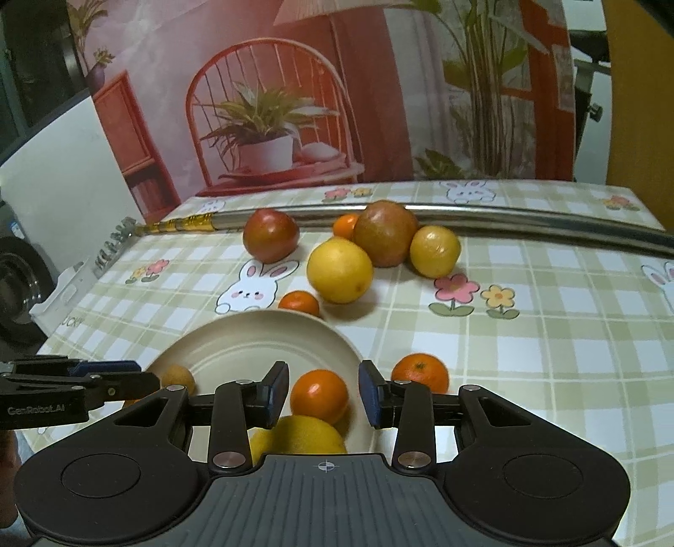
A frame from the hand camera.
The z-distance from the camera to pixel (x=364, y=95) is 563 mm.
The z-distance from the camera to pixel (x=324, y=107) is 602 mm.
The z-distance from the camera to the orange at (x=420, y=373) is 180 mm.
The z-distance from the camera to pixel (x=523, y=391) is 176 mm.
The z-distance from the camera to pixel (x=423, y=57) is 474 mm.
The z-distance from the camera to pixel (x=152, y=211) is 898 mm.
